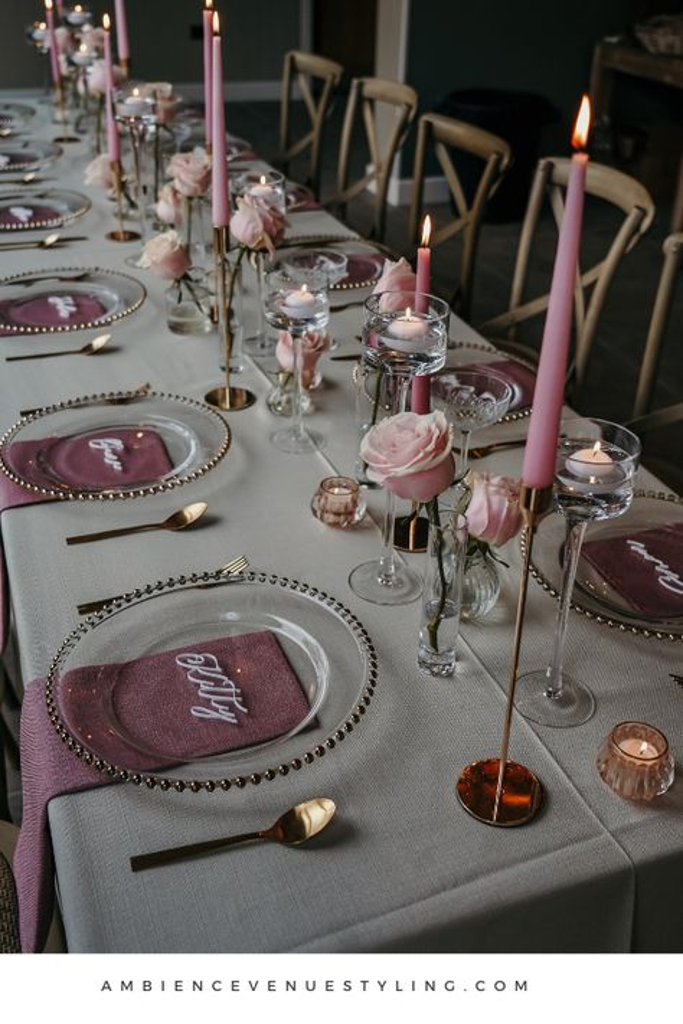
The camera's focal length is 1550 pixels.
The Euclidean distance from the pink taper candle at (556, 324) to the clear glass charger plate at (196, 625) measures 0.57 m.
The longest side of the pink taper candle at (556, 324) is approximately 0.27 m.
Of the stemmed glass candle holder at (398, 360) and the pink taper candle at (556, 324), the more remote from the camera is the stemmed glass candle holder.
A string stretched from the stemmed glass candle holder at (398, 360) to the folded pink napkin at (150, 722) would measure 0.43 m.
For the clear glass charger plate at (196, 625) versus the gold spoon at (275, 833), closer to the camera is the gold spoon.
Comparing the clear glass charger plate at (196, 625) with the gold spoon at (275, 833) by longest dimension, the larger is the clear glass charger plate.
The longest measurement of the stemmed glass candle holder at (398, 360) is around 0.31 m.
